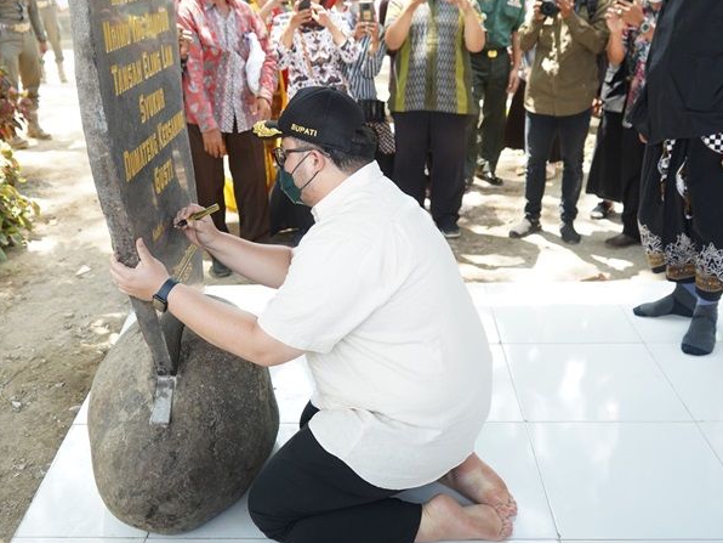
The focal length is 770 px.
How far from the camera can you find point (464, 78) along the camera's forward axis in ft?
16.0

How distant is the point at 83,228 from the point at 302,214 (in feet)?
5.57

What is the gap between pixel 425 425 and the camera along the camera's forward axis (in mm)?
2059

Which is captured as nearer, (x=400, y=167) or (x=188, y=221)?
(x=188, y=221)

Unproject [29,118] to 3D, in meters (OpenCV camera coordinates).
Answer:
(-2.96, -1.36, 6.88)

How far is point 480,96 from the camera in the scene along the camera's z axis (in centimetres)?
602

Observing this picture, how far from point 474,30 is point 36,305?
120 inches

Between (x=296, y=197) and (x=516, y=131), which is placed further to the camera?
(x=516, y=131)

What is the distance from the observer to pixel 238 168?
4826 millimetres

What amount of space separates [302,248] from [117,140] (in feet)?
1.77

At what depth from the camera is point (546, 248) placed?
5.15 m

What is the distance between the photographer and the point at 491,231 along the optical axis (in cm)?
547

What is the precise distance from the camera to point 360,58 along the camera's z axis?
4.79 meters

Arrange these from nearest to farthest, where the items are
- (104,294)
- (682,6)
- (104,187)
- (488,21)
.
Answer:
(104,187)
(682,6)
(104,294)
(488,21)

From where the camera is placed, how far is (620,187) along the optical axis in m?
5.17

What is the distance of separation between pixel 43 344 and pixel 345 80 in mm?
2334

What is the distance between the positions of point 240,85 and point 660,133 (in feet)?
7.81

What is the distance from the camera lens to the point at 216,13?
4.37m

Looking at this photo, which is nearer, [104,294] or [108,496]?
[108,496]

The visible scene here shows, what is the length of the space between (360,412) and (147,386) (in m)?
0.67

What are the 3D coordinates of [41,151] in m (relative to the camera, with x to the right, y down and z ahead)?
(-3.09, -1.16, 7.46)

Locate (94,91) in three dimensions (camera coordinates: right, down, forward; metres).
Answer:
(-0.63, -0.43, 1.83)

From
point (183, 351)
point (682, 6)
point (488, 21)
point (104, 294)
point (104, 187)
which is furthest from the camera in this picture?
point (488, 21)
